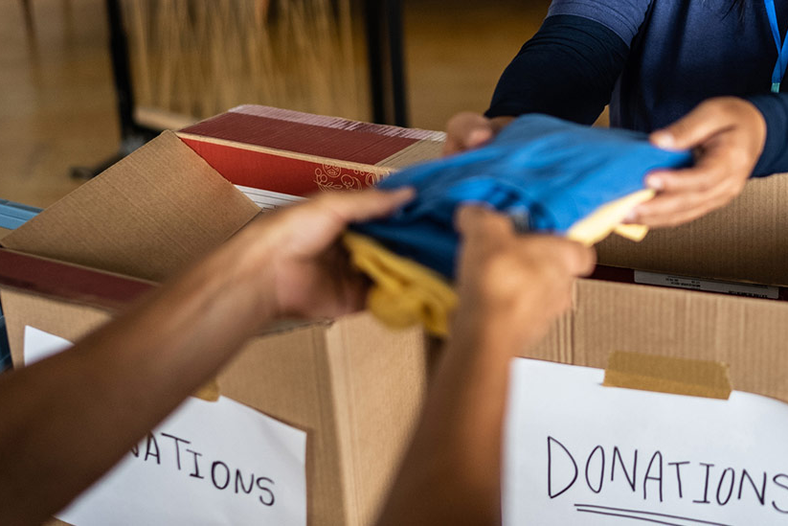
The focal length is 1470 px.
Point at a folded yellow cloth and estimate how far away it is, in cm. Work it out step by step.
Pixel: (433, 290)
Opposite edges: (369, 295), (653, 194)
Size in the image = √((653 - 369)² + (295 - 194)²) = 301 px
True size ≈ 23.9 cm
Depth = focal length × true size / size in the image = 1470 × 23.9 / 301 = 116.7 cm
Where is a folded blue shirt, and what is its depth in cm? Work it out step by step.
Pixel: (517, 185)
Opposite edges: (353, 229), (689, 153)
Size in the image = √((689 - 353)² + (229 - 153)²) = 344 px
True size ≈ 27.9 cm
Depth = focal length × true size / size in the image = 1470 × 27.9 / 344 = 119.2 cm
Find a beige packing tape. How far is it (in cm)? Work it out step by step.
Pixel: (668, 375)
Opposite edges: (606, 369), (730, 381)
Size in the image = √((730 - 606)² + (381 - 369)²) = 125 px
True size ≈ 10.5 cm
Depth = focal length × true size / size in the image = 1470 × 10.5 / 125 = 123.5 cm
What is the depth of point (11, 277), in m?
1.387
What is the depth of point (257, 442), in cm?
135.3
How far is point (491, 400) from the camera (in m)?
0.997
